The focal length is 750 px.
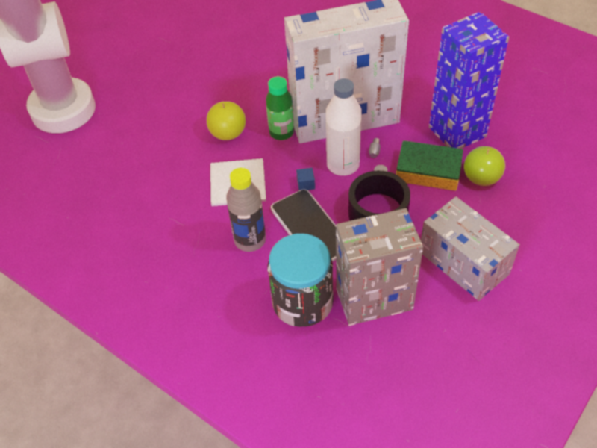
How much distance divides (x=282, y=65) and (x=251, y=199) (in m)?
0.43

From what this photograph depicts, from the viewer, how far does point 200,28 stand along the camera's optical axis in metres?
1.49

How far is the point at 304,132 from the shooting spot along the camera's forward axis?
1.27 meters

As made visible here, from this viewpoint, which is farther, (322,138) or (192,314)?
(322,138)

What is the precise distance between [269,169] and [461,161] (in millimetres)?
314

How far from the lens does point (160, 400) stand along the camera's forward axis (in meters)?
1.93

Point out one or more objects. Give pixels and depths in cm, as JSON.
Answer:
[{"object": "bottle", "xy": [343, 129], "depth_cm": 115.5}, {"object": "cube", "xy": [305, 178], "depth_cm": 120.5}, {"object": "box", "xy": [467, 80], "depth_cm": 113.3}]

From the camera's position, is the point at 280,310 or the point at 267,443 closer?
the point at 267,443

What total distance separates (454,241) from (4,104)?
33.62 inches

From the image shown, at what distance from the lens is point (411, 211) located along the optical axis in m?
1.19

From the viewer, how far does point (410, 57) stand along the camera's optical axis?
1.41 meters

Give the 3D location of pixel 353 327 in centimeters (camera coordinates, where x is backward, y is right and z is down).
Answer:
(-107.1, 7.8, 14.7)

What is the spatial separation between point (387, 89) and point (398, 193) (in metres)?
0.18

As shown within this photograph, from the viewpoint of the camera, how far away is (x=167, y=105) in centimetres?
135.7

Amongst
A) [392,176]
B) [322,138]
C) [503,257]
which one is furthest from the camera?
[322,138]

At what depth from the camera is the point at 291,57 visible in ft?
3.83

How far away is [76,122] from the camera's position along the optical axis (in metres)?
1.32

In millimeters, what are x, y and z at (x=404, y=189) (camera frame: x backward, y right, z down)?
(-1156, 162, -53)
